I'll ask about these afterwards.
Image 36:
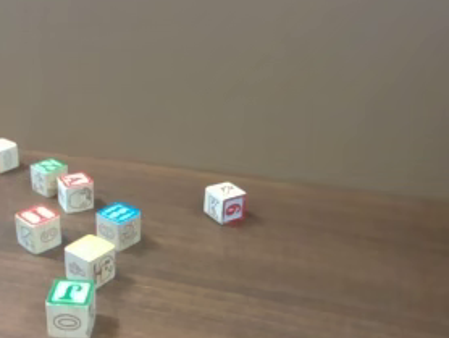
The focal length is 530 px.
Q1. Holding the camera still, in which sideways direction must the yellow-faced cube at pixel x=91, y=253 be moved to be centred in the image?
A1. Right

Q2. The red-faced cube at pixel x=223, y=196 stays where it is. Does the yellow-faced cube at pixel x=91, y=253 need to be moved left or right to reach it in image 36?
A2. Right

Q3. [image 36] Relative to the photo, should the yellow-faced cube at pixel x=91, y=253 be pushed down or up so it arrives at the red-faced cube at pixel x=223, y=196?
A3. Up

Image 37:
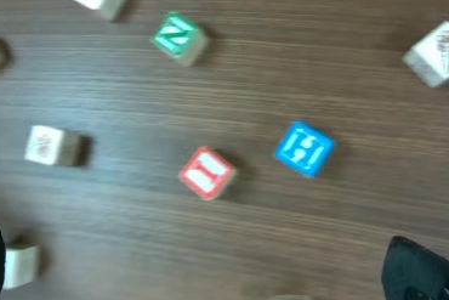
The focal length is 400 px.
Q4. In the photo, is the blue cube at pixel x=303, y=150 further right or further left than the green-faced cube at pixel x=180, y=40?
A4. Right

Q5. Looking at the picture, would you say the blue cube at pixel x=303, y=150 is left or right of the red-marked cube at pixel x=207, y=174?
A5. Right

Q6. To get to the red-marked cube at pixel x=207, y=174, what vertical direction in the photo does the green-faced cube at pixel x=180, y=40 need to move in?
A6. Down

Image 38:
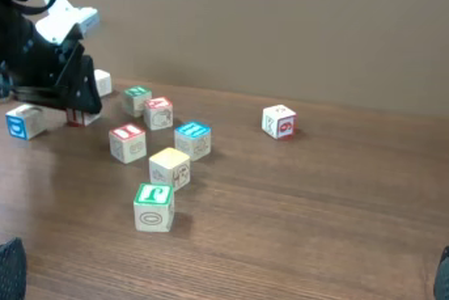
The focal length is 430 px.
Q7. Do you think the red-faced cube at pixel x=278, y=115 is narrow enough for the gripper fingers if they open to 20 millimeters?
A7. No

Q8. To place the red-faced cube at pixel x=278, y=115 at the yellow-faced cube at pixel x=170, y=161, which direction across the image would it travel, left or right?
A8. Left

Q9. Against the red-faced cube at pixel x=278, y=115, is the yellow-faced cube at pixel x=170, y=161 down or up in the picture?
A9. Down

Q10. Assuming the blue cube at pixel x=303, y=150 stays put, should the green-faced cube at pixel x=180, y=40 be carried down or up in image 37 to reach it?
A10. Down

